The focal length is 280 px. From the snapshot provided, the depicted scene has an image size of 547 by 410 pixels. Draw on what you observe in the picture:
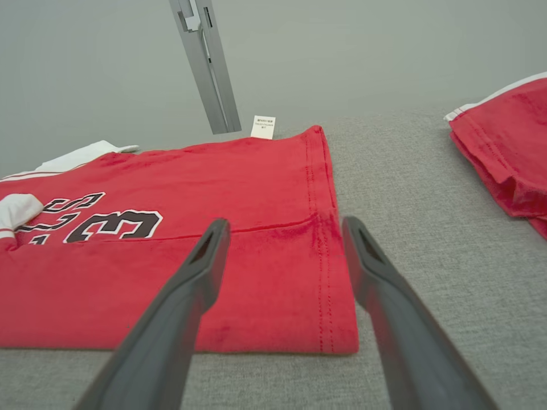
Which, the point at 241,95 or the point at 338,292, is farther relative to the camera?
the point at 241,95

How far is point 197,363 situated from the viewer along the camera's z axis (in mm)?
151

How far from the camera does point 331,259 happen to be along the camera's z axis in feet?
0.584

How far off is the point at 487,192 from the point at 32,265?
1.178 ft

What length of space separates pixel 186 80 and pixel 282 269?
0.589 m

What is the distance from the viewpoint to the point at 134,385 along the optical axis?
0.054 metres

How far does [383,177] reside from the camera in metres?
0.246

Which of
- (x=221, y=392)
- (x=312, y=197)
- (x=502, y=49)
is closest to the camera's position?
(x=221, y=392)

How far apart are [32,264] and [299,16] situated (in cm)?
59.0

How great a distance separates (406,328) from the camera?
65 millimetres

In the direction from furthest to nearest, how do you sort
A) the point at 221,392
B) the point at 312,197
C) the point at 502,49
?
the point at 502,49
the point at 312,197
the point at 221,392

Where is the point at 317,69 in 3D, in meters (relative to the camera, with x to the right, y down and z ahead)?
(0.094, -0.297, 0.609)

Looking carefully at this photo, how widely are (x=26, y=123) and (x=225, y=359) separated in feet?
2.848

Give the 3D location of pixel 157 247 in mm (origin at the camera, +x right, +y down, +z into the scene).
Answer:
(-88, 32, 212)

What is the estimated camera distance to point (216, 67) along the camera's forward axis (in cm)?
61.2

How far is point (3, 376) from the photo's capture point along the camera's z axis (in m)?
0.160

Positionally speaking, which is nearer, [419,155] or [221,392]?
[221,392]

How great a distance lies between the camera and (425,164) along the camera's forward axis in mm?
253

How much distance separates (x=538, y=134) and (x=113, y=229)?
1.153 ft

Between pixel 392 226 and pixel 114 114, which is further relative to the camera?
pixel 114 114

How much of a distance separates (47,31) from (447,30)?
831mm

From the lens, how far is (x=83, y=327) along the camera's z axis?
0.567ft

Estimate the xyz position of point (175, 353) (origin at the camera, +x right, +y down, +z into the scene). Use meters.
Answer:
(-0.022, 0.034, 0.063)
